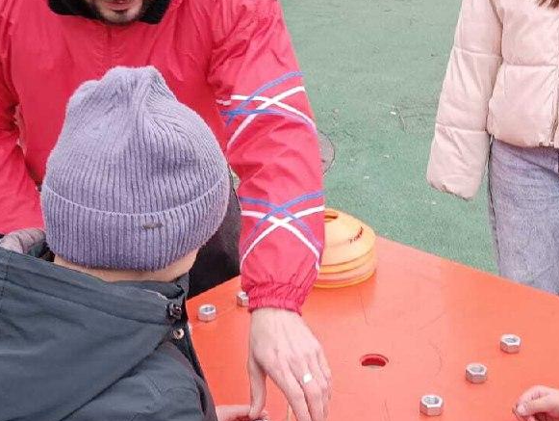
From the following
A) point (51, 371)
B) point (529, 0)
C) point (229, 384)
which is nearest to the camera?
point (51, 371)

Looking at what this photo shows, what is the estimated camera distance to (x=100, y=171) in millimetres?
1202

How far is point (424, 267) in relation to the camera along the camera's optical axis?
2.33 m

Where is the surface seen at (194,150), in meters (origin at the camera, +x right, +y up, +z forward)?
(-0.11, 0.08, 1.24)

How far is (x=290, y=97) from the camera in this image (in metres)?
1.93

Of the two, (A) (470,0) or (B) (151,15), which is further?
(A) (470,0)

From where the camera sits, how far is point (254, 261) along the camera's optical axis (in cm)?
173

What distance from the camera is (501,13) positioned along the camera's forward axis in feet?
8.39

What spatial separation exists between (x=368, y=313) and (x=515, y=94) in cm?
80

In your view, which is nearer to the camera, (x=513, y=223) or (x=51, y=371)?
(x=51, y=371)

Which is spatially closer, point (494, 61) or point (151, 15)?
point (151, 15)

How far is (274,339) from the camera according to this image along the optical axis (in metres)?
1.63

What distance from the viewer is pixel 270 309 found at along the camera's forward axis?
5.52 feet

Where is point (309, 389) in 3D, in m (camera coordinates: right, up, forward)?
(0.05, -0.29, 1.56)

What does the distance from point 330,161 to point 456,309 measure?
9.20ft

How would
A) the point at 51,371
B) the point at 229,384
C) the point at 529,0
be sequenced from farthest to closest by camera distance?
the point at 529,0
the point at 229,384
the point at 51,371

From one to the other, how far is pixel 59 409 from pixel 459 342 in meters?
1.02

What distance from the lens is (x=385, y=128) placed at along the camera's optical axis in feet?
17.5

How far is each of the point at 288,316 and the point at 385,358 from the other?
1.23 ft

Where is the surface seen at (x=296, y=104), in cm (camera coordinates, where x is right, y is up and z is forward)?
(4, 21, 193)

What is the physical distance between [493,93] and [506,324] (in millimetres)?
828

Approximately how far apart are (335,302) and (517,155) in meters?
0.79

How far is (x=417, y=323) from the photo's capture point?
208cm
